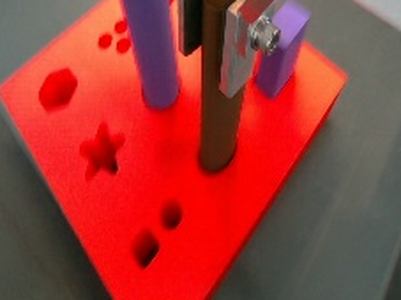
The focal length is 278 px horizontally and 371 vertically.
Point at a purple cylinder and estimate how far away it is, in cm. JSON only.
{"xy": [149, 20], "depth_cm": 17.5}
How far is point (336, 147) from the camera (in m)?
0.275
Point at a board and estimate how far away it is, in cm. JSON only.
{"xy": [241, 242], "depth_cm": 19.3}
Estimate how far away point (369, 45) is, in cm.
33.0
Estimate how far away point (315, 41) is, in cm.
33.4
